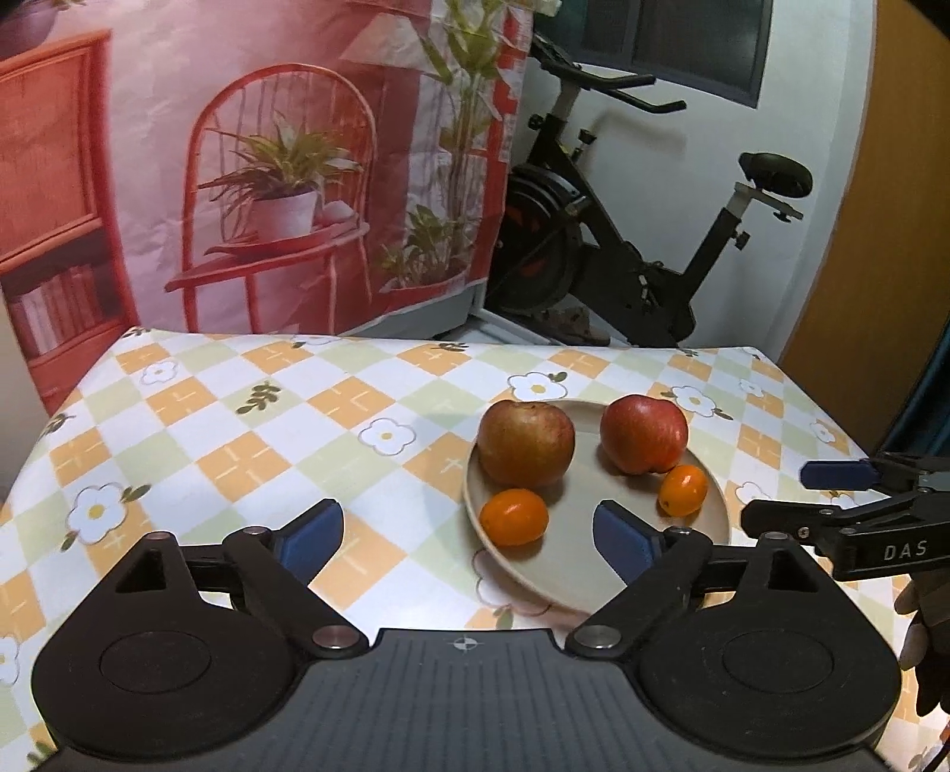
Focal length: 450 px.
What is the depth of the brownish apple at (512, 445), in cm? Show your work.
Real span ≈ 6.4 cm
Endpoints: (476, 442), (574, 450)
Span in pixels = √((574 − 476)² + (450 − 442)²) = 98 px
Distance = focal length × real span ÷ span in pixels = 450 × 6.4 ÷ 98 = 29.4 cm
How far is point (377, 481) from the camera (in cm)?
30.2
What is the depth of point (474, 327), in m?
1.415
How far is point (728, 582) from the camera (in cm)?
8.0
